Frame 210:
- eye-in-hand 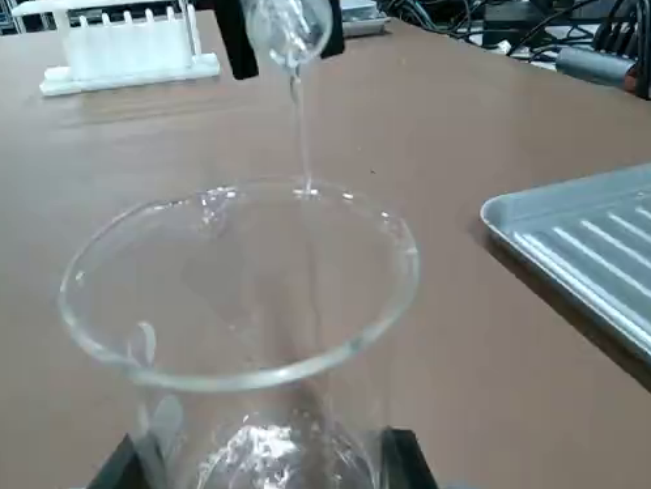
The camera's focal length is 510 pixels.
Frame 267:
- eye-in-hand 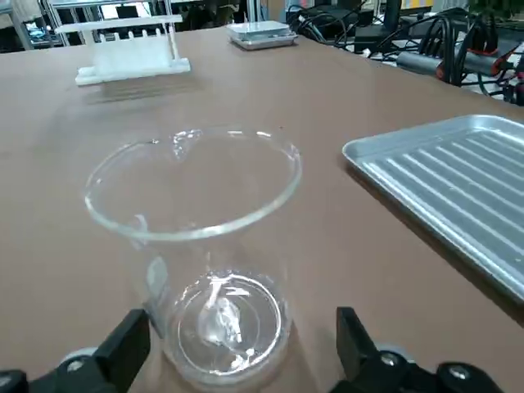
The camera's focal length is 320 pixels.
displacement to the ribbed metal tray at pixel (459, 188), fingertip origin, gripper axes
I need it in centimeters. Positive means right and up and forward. (17.1, 5.0, 11.2)
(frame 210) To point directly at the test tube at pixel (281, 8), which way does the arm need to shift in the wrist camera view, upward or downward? up
